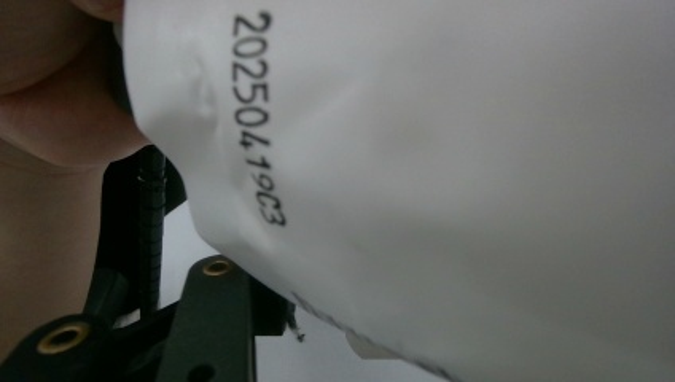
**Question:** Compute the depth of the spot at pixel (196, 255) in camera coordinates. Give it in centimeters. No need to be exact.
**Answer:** 31

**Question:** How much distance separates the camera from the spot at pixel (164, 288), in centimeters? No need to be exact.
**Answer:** 30

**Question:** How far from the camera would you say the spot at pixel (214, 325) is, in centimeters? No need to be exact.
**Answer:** 8

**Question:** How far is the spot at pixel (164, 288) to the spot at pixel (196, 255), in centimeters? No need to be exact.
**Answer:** 4

